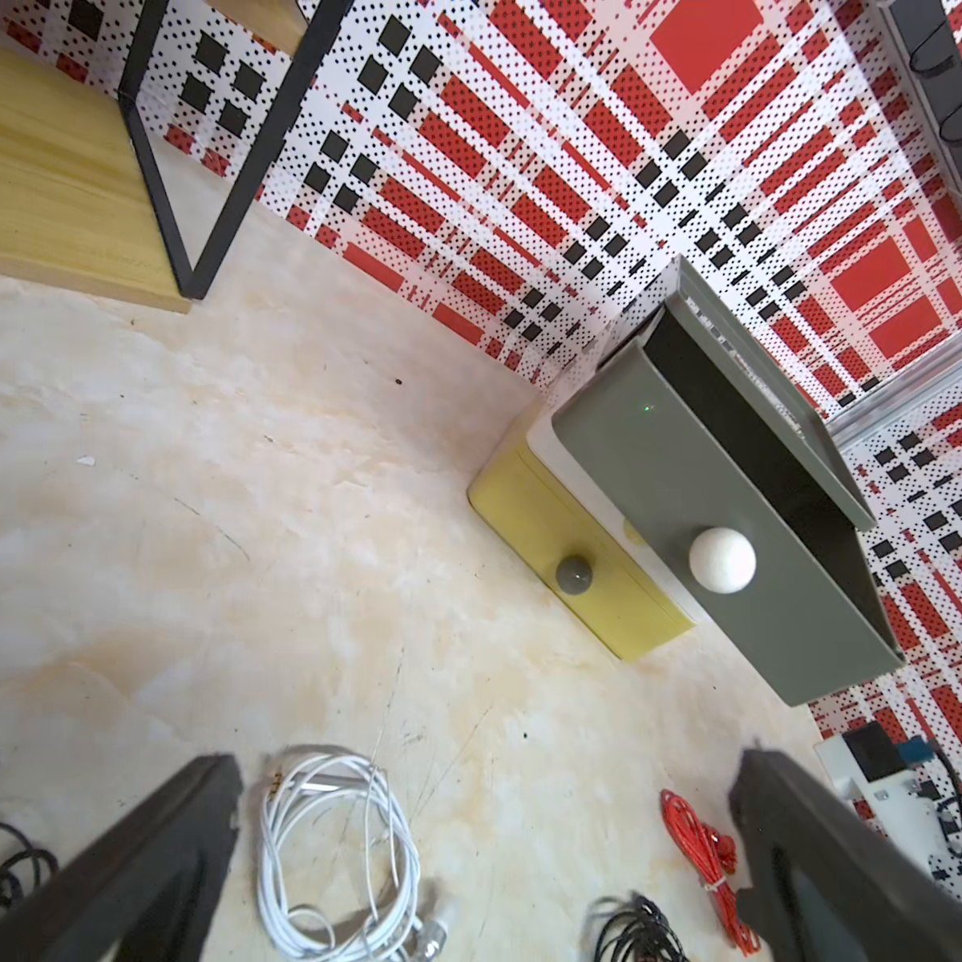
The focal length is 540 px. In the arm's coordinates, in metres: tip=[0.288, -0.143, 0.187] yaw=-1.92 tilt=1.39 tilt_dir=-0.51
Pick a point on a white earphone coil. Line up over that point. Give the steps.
White earphone coil: at (341, 842)
Where the gripper would land: (153, 957)
Error right in the image ~ 0.063 m
Error up in the image ~ 0.044 m
Image right, in the arm's axes = (cos(yaw), sin(yaw)) = (cos(-1.92), sin(-1.92)) = (-0.342, -0.940)
Image up, in the arm's axes = (-sin(yaw), cos(yaw)) = (0.940, -0.342)
Move = error right * image right + error up * image up = 0.063 * (-0.342, -0.940) + 0.044 * (0.940, -0.342) = (0.020, -0.074) m
Target = tip + move = (0.288, -0.143) + (0.020, -0.074) = (0.308, -0.217) m
Distance to move = sqrt(0.020**2 + (-0.074)**2) = 0.077 m
Already lined up (within 0.02 m)? 0.077 >= 0.02, so no
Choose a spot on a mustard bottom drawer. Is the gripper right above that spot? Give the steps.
Mustard bottom drawer: at (624, 608)
Where the gripper would land: (153, 957)
Error right in the image ~ 0.255 m
Error up in the image ~ 0.225 m
Image right, in the arm's axes = (cos(yaw), sin(yaw)) = (cos(-1.92), sin(-1.92)) = (-0.342, -0.940)
Image up, in the arm's axes = (-sin(yaw), cos(yaw)) = (0.940, -0.342)
Move = error right * image right + error up * image up = 0.255 * (-0.342, -0.940) + 0.225 * (0.940, -0.342) = (0.124, -0.317) m
Target = tip + move = (0.288, -0.143) + (0.124, -0.317) = (0.412, -0.460) m
Distance to move = sqrt(0.124**2 + (-0.317)**2) = 0.340 m
Lined up (within 0.02 m)? 0.340 >= 0.02, so no
